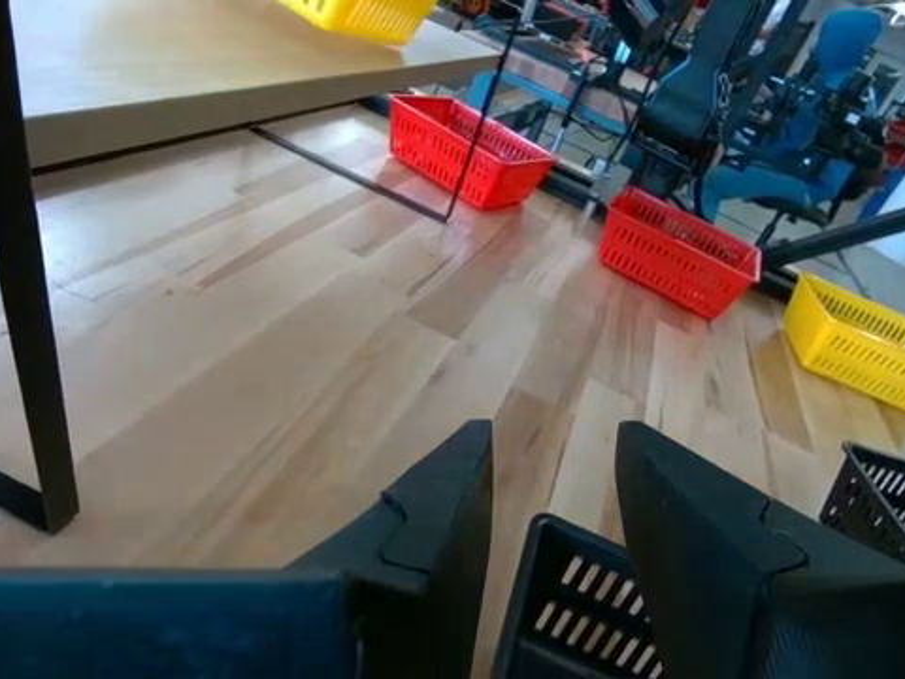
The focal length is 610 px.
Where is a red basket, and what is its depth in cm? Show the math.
Pixel: (662, 248)
Edges: (608, 221), (745, 289)
Apparent span = √((745 − 608)² + (289 − 221)²) = 153 px
Actual span ≈ 13.9 cm
Depth = focal length × actual span / apparent span = 610 × 13.9 / 153 = 55.4 cm
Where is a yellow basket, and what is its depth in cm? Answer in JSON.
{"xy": [858, 342], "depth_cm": 54.1}
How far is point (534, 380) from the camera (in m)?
0.391
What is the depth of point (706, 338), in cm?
54.4
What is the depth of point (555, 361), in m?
0.417
